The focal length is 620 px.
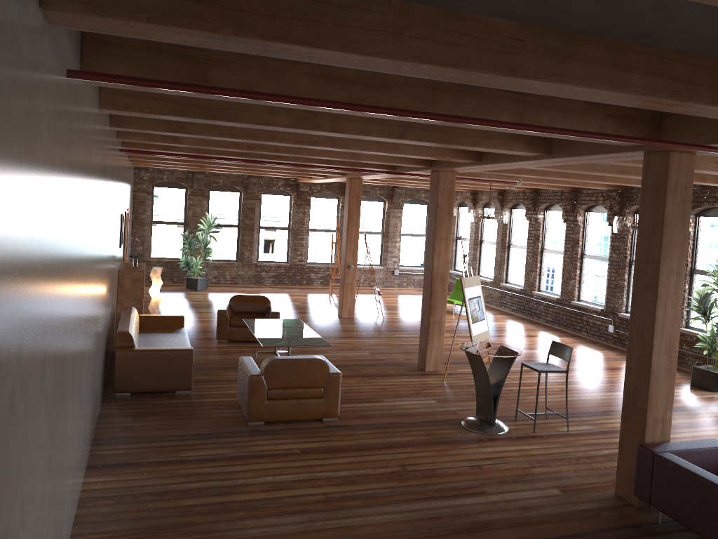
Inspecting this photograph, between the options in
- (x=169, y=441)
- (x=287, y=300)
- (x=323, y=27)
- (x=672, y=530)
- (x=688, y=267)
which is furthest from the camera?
(x=287, y=300)

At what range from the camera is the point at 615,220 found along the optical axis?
900 cm

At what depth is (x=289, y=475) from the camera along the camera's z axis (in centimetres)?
560

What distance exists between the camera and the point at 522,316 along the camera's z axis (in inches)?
607

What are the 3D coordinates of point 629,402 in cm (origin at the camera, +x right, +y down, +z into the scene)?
(240, 144, 552)

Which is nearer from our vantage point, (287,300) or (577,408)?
(577,408)

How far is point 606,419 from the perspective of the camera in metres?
7.78

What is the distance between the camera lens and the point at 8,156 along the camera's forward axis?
199 centimetres

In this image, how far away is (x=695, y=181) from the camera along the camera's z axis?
29.8ft

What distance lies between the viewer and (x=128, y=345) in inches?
299

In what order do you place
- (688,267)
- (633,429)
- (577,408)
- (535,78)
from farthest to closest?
(688,267) → (577,408) → (633,429) → (535,78)

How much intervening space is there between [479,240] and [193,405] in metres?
12.0

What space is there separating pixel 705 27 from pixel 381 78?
2.06 meters

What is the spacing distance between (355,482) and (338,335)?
628 centimetres

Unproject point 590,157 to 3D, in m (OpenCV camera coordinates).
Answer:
(2.29, -0.83, 6.16)

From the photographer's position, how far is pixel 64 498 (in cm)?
397

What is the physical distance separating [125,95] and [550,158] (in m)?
4.21

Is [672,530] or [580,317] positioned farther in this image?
[580,317]

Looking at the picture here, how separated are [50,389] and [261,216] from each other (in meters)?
15.0

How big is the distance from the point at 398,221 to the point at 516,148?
12793 mm

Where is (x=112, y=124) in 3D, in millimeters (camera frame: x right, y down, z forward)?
(-2592, -1221, 6532)

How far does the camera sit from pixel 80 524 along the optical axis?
14.9ft

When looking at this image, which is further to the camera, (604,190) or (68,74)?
(604,190)
